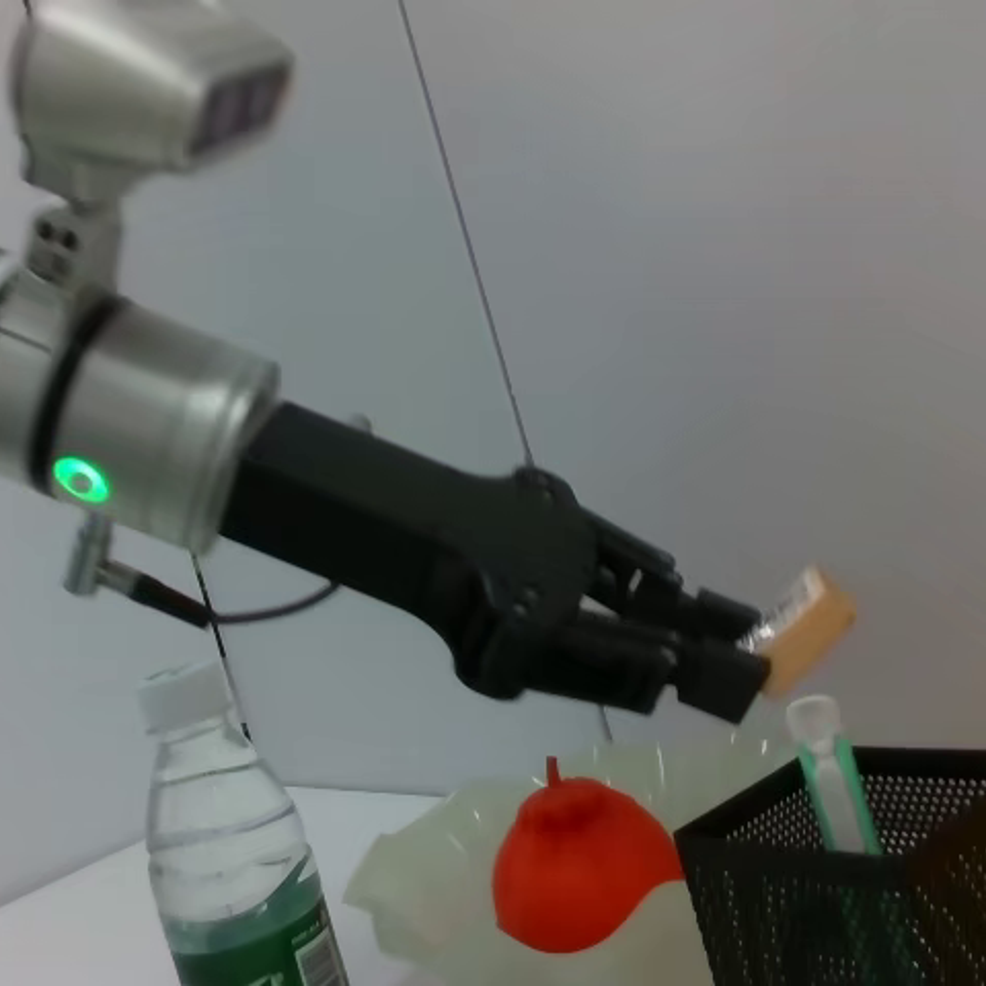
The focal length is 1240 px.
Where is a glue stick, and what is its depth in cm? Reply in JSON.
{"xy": [832, 777], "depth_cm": 37.5}
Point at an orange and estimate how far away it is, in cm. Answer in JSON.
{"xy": [570, 869], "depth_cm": 52.7}
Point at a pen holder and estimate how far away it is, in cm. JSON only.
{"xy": [874, 886], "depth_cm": 30.3}
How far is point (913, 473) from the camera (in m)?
0.53
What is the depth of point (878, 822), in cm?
37.9
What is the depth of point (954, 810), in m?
0.36
